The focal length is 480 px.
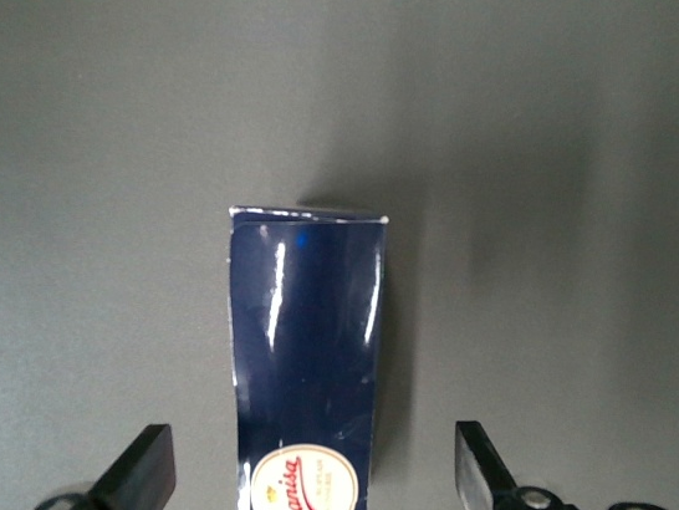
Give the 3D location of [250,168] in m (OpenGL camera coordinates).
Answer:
(-0.042, 0.041, -0.232)

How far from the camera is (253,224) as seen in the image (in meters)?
0.13

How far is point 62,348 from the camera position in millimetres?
246

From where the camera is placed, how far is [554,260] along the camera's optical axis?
0.23 m

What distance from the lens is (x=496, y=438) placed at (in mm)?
240

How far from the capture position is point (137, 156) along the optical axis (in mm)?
234

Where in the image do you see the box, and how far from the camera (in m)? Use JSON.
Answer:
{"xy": [310, 399], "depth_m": 0.134}

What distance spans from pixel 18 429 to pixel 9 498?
40 mm

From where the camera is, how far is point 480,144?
0.23m

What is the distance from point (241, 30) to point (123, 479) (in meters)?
0.19

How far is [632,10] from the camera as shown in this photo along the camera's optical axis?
21.5 cm

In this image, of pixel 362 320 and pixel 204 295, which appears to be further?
pixel 204 295

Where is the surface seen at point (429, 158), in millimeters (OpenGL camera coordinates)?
(43, 45, -228)

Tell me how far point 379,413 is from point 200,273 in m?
0.11

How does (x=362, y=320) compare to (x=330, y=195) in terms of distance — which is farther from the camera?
(x=330, y=195)

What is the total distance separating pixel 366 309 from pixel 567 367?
15.1 centimetres

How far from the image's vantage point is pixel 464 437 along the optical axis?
13.2 centimetres
